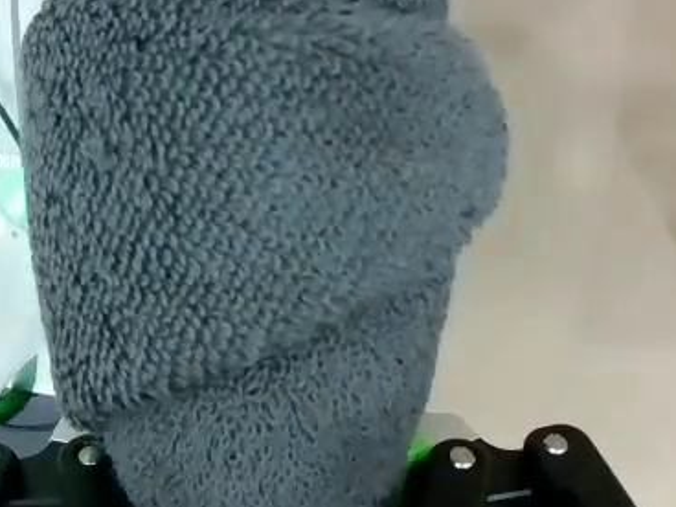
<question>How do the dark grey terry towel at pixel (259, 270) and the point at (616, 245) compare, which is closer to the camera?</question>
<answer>The dark grey terry towel at pixel (259, 270)</answer>
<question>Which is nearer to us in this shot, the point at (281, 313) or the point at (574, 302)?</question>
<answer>The point at (281, 313)</answer>
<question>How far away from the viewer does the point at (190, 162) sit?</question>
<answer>7.8 cm</answer>
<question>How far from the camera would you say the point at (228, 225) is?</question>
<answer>8.1 cm</answer>
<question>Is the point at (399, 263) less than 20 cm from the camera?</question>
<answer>Yep</answer>
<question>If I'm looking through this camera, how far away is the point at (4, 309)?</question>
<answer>48.9 cm</answer>
